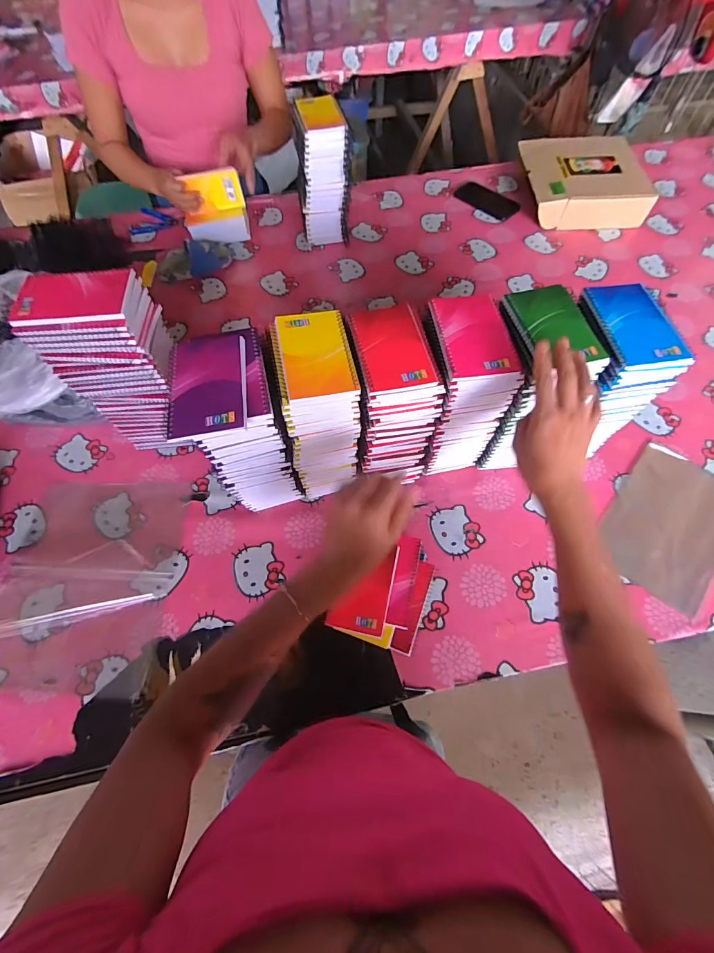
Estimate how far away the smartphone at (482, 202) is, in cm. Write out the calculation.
Opposite edges: (456, 188), (515, 214)
Physical size across the view ≈ 16.6 cm
Size in the image = √((515 − 456)² + (214 − 188)²) = 64 px
Focal length ≈ 390 px
Distance from the camera = focal length × physical size / size in the image = 390 × 16.6 / 64 = 101.2 cm
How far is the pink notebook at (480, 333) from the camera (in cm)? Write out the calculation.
Opposite edges: (429, 303), (520, 380)
Physical size across the view ≈ 14.5 cm
Size in the image = √((520 − 429)² + (380 − 303)²) = 119 px
Distance from the camera = focal length × physical size / size in the image = 390 × 14.5 / 119 = 47.5 cm
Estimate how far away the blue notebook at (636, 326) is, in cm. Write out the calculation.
Opposite edges: (582, 292), (692, 362)
Physical size across the view ≈ 16.0 cm
Size in the image = √((692 − 582)² + (362 − 292)²) = 130 px
Distance from the camera = focal length × physical size / size in the image = 390 × 16.0 / 130 = 48.0 cm
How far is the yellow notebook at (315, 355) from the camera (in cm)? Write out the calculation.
Opposite edges: (309, 313), (320, 397)
Physical size across the view ≈ 9.9 cm
Size in the image = √((320 − 309)² + (397 − 313)²) = 85 px
Distance from the camera = focal length × physical size / size in the image = 390 × 9.9 / 85 = 45.4 cm
